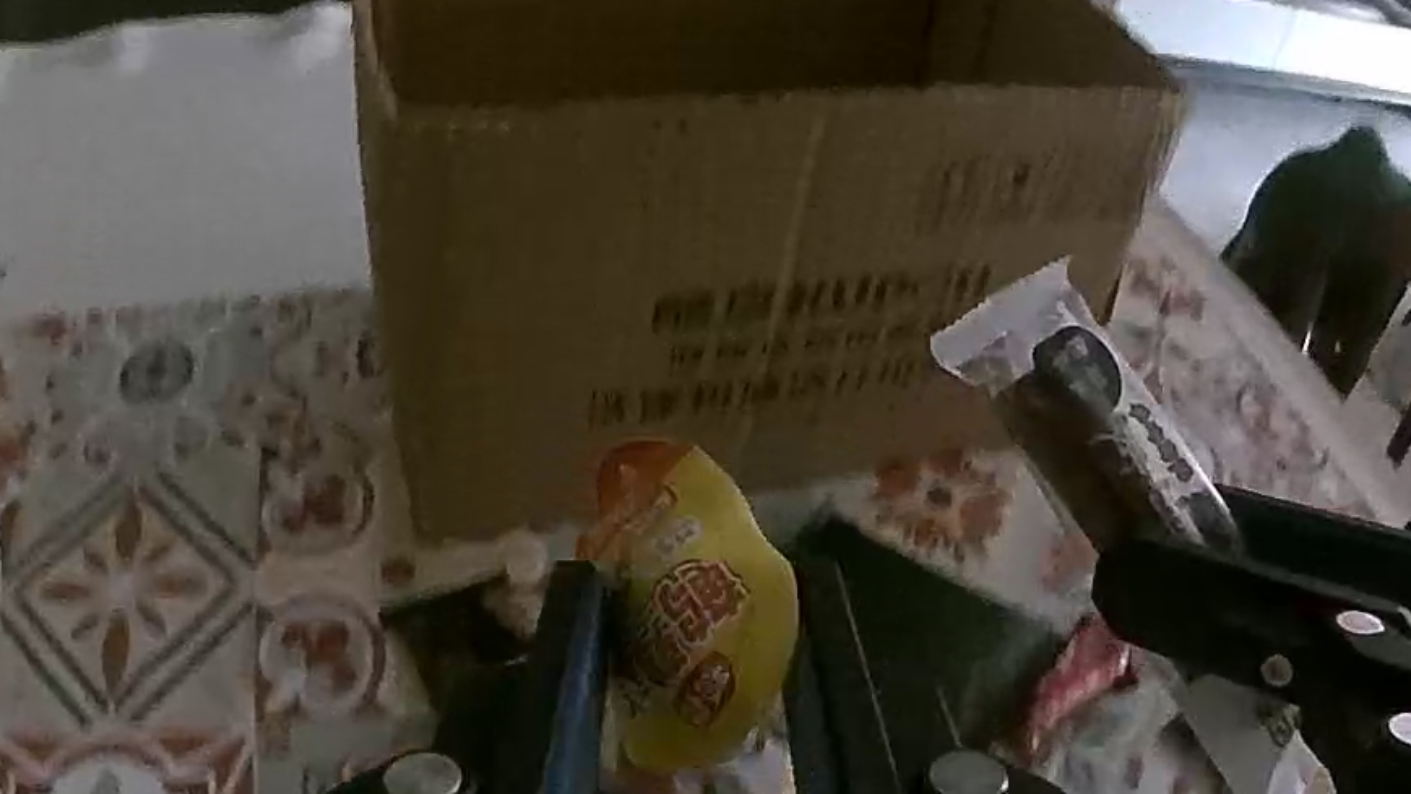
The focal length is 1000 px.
> The yellow snack packet at (707, 586) is smaller than the brown cardboard box at (689, 169) in real life: false or true?
Options: true | false
true
> If a short strip of tape had to go all the way around its width, which is it more likely to reach around, the yellow snack packet at (707, 586) or the brown cardboard box at (689, 169)?
Options: the yellow snack packet | the brown cardboard box
the yellow snack packet
